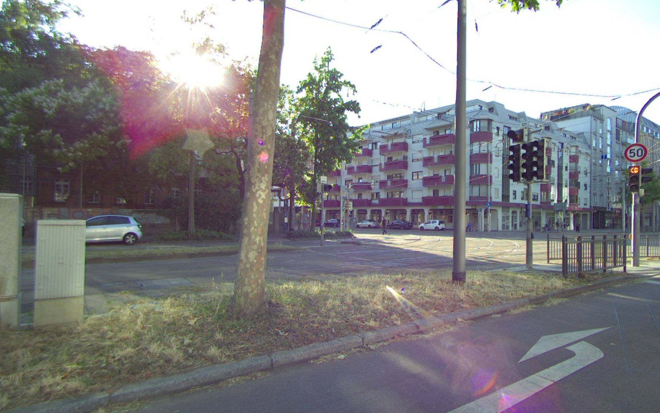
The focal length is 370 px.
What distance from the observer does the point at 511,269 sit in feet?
32.0

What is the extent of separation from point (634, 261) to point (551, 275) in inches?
264

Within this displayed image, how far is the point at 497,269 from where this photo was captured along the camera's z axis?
917cm

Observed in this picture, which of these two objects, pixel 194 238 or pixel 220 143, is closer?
pixel 194 238

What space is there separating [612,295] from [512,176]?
4.72 meters

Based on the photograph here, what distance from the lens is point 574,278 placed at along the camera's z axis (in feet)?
26.5

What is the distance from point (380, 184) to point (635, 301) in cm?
5311

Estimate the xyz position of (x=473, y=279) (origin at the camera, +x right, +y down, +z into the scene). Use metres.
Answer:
(2.85, 1.38, 7.27)

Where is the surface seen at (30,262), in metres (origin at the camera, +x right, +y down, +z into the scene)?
(-3.31, 0.59, 4.02)

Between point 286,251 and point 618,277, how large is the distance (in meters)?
10.9

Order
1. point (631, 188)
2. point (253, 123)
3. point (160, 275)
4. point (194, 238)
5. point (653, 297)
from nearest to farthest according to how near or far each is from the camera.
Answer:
point (253, 123)
point (653, 297)
point (160, 275)
point (194, 238)
point (631, 188)

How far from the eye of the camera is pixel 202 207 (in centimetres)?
2665

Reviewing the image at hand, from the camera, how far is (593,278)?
8.01 metres

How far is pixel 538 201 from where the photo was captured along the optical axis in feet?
185

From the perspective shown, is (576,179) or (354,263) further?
(576,179)

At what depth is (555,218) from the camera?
61.0m

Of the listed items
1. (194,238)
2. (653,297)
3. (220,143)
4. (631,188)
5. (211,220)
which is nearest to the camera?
(653,297)

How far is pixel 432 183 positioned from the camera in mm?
54311

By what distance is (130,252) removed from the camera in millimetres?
12416

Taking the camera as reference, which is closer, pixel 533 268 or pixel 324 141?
pixel 533 268

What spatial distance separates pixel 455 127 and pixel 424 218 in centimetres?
4703

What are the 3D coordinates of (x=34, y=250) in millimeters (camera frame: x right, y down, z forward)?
(-3306, 468, 4072)

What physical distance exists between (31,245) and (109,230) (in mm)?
17173
